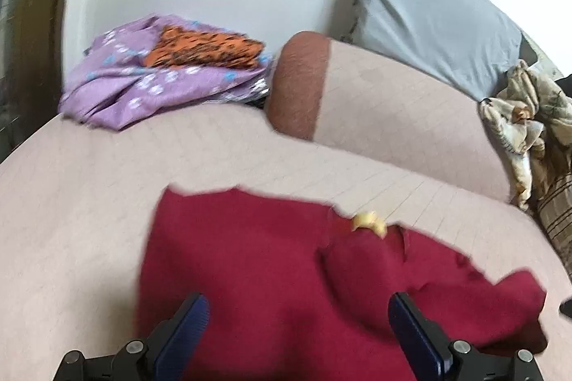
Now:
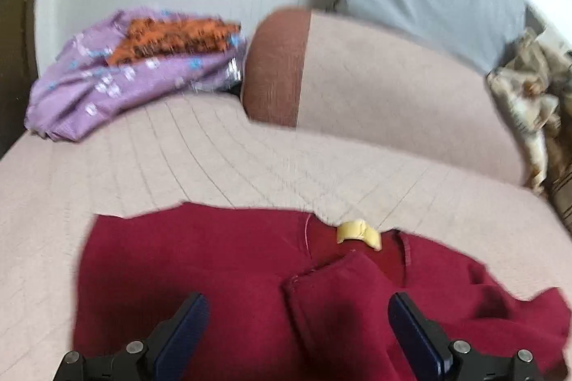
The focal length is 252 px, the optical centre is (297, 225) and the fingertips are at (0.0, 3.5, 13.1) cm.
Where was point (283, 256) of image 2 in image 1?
[307, 241]
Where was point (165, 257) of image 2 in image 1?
[215, 235]
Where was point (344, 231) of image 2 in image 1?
[358, 220]
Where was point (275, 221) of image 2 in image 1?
[302, 211]
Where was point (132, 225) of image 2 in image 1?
[190, 202]
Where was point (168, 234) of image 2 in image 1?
[218, 214]
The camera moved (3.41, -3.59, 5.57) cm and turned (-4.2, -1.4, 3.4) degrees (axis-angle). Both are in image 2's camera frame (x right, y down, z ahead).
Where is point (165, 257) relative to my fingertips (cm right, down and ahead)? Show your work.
Same point in image 1: (215, 235)
Lens distortion: too large to triangulate
Depth ≈ 15.7 cm
Right of the camera ≈ -9.2 cm
Down from the camera ≈ 2.2 cm
From the fingertips = (right, down, depth) − fingertips = (-9.2, 2.2, 15.7) − (0.0, 3.5, 13.1) = (-9.2, -1.3, 2.6) cm
If I closed now, would that point be between the fingertips? no
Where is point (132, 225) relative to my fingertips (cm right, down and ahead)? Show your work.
Same point in image 1: (190, 202)
Lens distortion: too large to triangulate
Depth ≈ 16.0 cm
Right of the camera ≈ -12.4 cm
Down from the camera ≈ 0.0 cm
From the fingertips = (right, down, depth) − fingertips = (-12.4, 0.0, 16.0) − (0.0, 3.5, 13.1) = (-12.4, -3.5, 2.9) cm
If I closed now, would that point be between the fingertips? no
